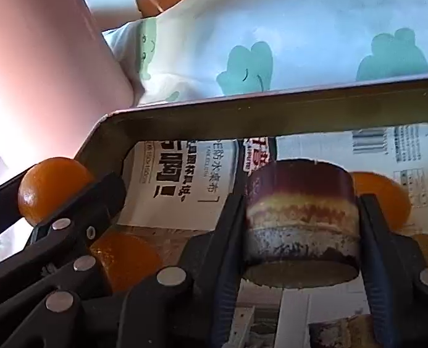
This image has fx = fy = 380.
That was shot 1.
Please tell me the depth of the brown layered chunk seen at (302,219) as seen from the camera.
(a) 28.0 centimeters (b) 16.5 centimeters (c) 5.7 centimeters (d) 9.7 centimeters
(d)
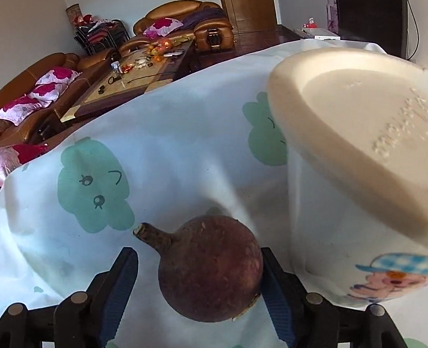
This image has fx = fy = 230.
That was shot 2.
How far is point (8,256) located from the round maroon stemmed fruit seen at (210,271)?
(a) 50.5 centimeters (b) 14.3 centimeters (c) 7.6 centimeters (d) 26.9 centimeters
(b)
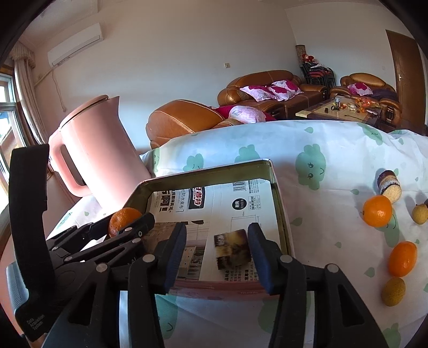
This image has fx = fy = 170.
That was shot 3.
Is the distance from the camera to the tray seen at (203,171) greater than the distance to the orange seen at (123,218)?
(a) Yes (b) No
(a)
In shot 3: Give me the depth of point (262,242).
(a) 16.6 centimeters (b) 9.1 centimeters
(b)
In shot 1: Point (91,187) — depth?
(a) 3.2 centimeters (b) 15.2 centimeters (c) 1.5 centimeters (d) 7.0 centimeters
(b)
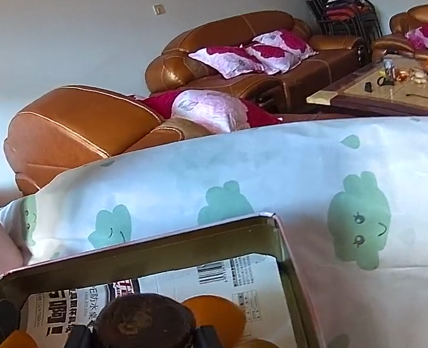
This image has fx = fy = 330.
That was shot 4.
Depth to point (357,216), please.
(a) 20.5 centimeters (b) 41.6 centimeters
(a)
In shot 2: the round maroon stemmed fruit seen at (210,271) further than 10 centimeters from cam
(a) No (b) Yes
(a)
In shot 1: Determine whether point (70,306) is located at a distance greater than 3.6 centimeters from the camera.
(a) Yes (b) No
(a)
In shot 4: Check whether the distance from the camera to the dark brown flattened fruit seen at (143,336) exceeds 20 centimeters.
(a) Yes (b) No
(b)
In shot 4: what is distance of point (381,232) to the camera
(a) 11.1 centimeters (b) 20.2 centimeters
(b)
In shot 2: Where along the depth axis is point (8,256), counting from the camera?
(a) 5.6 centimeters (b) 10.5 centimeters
(b)
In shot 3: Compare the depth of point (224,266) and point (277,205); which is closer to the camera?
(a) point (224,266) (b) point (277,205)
(a)
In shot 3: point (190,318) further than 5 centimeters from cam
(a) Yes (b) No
(a)
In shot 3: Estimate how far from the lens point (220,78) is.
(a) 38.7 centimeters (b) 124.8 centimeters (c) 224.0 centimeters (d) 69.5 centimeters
(c)
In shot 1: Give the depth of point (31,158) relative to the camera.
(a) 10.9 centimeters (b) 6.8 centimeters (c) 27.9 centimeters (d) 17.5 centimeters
(c)
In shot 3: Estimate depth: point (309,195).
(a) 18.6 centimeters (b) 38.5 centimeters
(a)
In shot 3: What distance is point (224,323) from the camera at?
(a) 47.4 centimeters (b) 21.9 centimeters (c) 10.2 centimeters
(c)
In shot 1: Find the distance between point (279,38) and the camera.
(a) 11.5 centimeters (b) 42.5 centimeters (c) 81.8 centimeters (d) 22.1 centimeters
(d)
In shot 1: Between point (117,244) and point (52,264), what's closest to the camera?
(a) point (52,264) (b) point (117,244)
(a)
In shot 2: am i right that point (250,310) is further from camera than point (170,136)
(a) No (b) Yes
(a)
